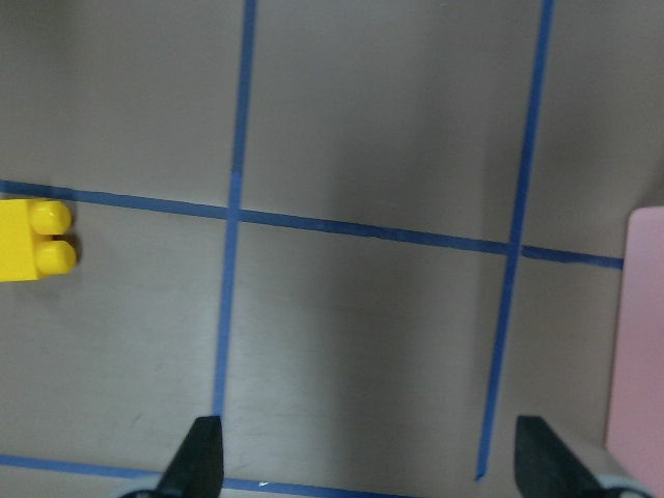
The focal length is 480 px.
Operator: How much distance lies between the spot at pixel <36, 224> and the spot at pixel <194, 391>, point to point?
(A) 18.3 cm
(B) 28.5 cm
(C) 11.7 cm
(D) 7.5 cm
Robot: A
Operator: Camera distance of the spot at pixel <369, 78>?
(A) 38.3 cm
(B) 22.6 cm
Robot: A
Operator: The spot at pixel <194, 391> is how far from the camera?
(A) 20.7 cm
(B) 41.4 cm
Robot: B
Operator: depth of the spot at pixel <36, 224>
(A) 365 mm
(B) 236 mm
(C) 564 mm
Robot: A
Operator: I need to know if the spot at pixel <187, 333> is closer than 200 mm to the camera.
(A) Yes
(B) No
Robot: B
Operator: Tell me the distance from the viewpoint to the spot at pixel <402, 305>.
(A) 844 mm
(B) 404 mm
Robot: B
